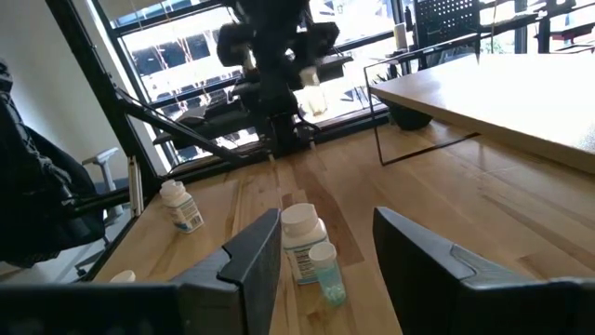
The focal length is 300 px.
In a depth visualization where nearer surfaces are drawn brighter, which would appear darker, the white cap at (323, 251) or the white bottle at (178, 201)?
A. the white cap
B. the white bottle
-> B
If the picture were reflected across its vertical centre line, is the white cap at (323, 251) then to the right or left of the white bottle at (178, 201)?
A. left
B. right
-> A
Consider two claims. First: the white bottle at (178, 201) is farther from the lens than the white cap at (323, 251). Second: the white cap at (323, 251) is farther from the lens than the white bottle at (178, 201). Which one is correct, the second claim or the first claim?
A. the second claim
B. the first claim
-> B
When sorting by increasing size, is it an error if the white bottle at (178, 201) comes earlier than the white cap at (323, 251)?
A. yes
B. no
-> A
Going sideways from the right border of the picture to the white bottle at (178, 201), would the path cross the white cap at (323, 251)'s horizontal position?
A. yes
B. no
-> A
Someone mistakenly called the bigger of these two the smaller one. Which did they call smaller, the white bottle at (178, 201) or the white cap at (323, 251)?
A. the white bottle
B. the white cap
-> A
